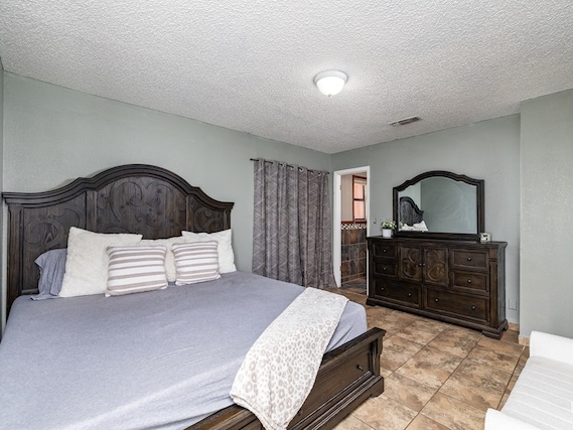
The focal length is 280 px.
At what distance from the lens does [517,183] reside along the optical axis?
122 inches

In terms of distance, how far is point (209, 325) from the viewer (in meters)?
1.54

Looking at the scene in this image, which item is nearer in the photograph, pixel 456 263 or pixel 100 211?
pixel 100 211

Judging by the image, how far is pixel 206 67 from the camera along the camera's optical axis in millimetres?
2191

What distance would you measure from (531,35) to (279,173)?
297cm

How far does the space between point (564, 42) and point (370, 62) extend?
1241 millimetres

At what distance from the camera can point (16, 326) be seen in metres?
1.56

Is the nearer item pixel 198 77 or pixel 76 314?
pixel 76 314

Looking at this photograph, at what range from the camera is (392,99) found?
2.72m

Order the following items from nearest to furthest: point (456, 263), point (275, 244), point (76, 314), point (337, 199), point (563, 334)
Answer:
point (76, 314) < point (563, 334) < point (456, 263) < point (275, 244) < point (337, 199)

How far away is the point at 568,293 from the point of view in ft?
8.10

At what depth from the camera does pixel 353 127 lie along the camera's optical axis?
3570 mm

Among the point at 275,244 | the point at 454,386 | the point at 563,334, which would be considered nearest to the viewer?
the point at 454,386

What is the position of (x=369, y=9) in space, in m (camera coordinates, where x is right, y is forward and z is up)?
(0.46, 1.55, 1.14)

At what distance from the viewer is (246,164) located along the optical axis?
3870mm

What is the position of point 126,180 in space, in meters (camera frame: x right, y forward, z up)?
(-1.57, 2.81, 0.34)

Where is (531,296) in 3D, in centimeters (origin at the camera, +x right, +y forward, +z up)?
(237, 267, -79)

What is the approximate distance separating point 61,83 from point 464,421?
396 centimetres

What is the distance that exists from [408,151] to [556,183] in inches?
69.7

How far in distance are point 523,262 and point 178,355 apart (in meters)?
3.19

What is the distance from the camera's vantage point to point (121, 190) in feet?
9.11

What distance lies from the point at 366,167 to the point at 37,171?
4024mm

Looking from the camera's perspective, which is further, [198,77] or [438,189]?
[438,189]
